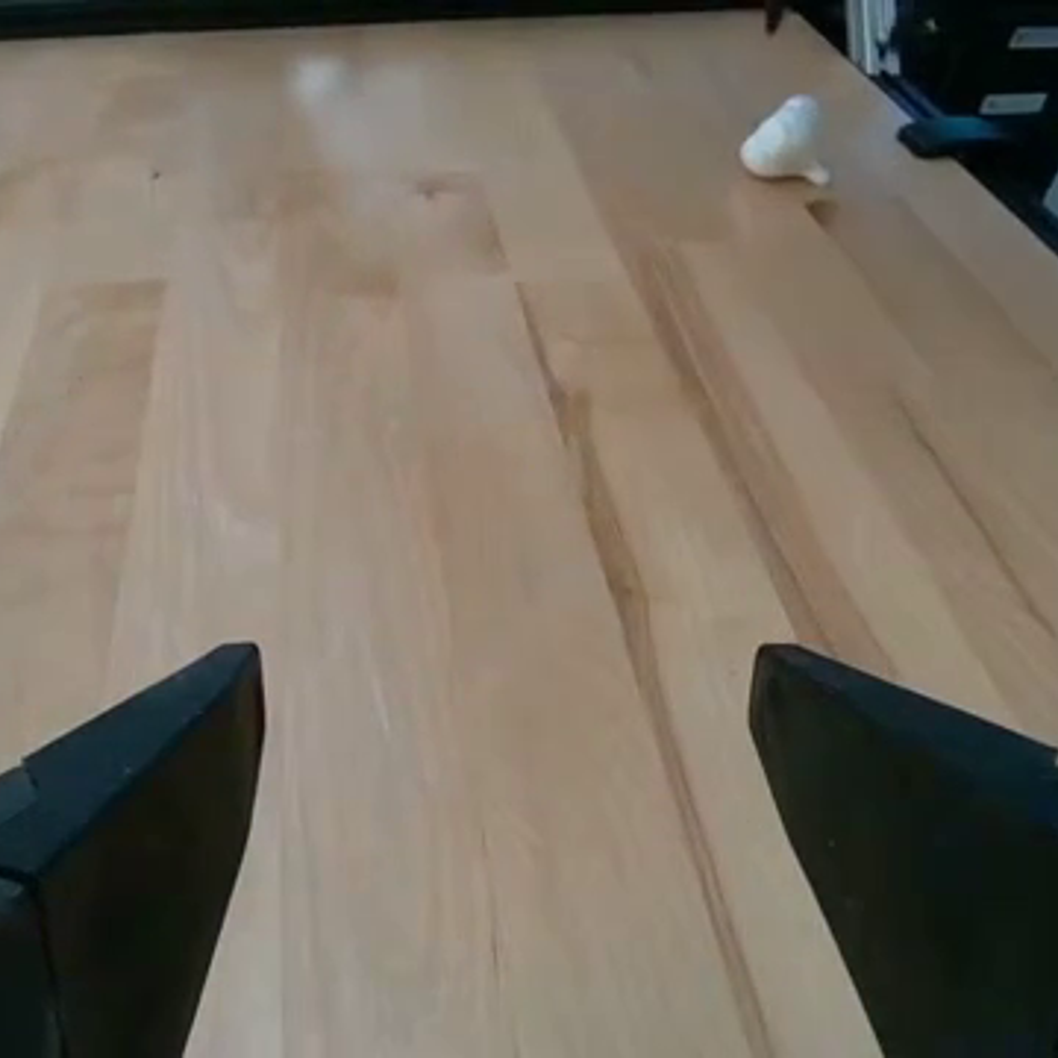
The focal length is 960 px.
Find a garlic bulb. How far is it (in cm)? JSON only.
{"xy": [780, 148], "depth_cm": 43.4}
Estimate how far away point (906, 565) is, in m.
0.28
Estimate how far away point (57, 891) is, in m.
0.06
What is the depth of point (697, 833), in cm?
22.2
